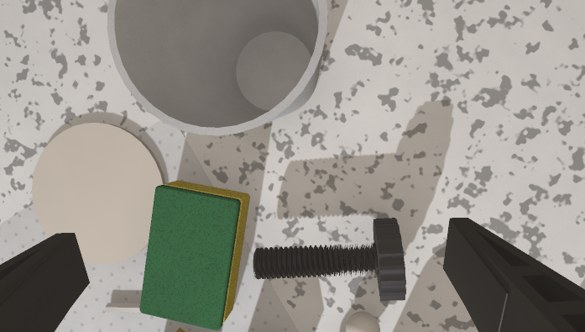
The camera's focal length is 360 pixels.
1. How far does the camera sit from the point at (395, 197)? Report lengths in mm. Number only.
238
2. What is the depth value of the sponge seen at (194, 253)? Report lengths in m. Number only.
0.233
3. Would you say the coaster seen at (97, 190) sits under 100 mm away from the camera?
No
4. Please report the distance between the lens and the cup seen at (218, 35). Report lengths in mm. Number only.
209
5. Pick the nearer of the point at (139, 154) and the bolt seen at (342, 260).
bolt seen at (342, 260)
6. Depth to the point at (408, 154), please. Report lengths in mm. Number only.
234
